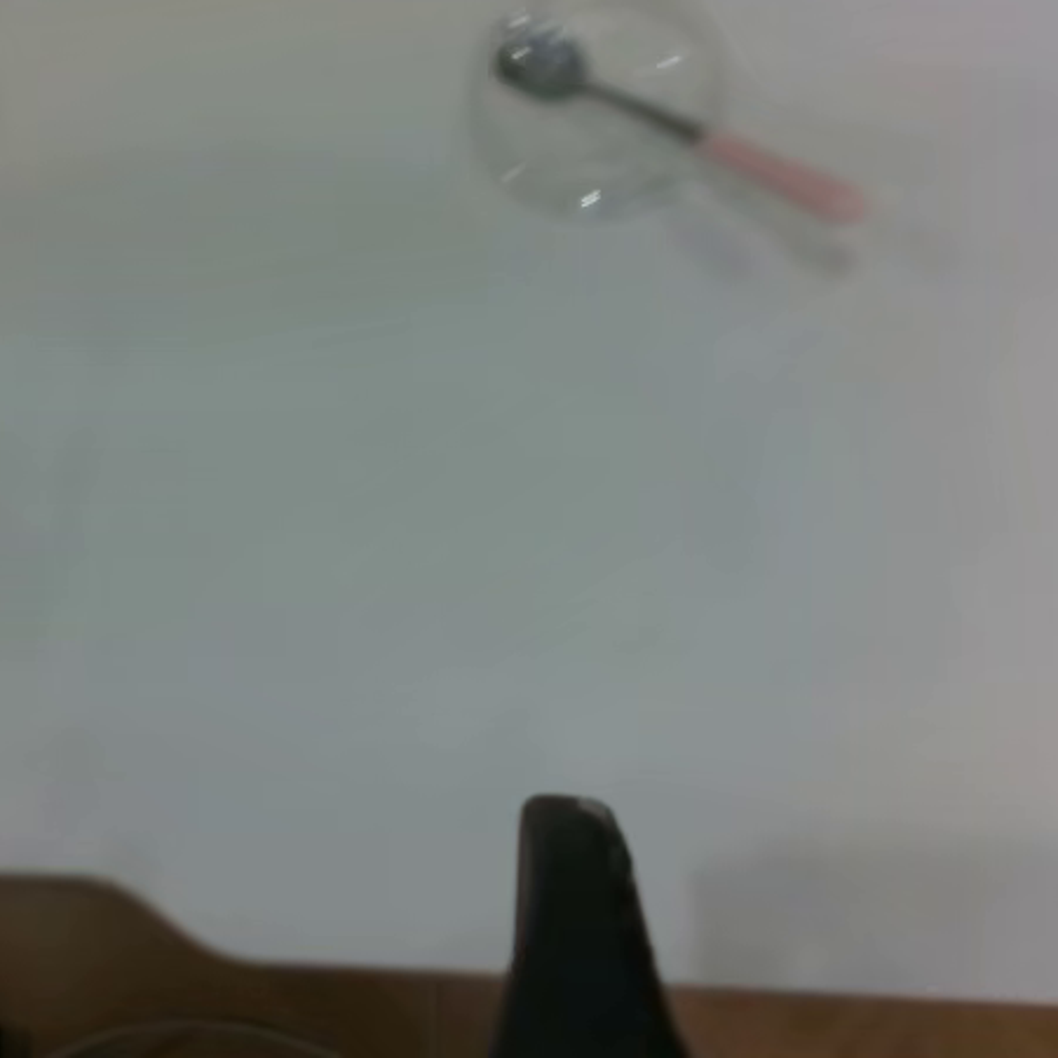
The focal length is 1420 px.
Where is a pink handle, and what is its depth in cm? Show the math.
Position in the image: (824, 195)
Opposite edges: (707, 137), (864, 216)
Size in pixels = √((864 − 707)² + (216 − 137)²) = 176 px
Real size ≈ 5.7 cm
Depth = focal length × real size ÷ size in pixels = 1420 × 5.7 ÷ 176 = 46.0 cm
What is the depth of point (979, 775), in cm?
42.9
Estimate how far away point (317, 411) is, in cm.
49.4
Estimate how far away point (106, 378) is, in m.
0.512
